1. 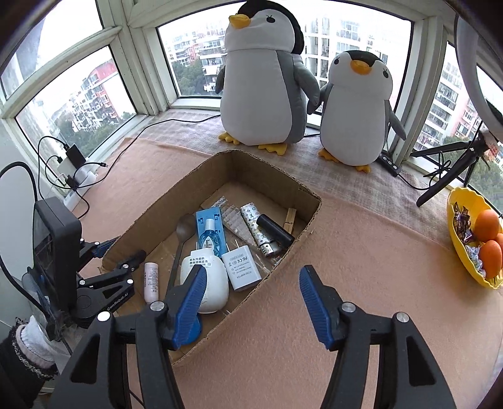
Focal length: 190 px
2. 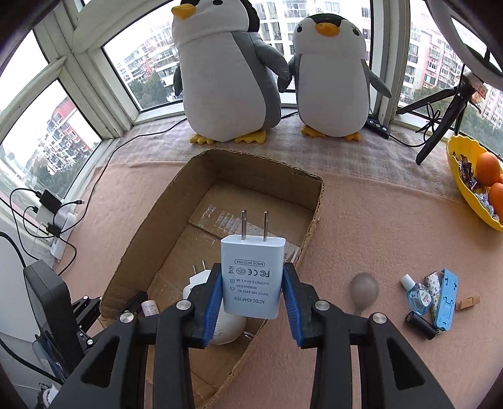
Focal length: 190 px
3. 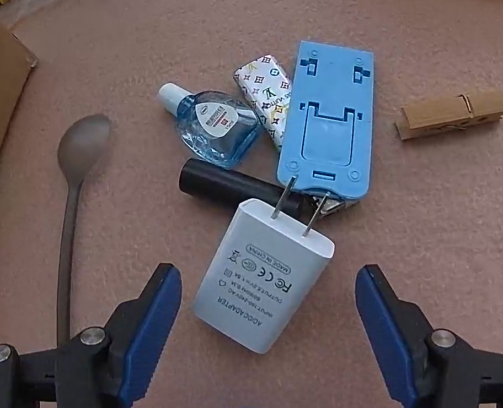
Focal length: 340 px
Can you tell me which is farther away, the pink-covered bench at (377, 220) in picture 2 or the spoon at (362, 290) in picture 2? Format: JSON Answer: {"result": "pink-covered bench"}
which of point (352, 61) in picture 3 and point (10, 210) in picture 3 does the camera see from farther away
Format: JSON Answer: {"result": "point (10, 210) in picture 3"}
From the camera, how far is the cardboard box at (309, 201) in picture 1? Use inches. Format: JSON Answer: {"result_in": 9}
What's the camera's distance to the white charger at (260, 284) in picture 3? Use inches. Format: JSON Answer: {"result_in": 4}
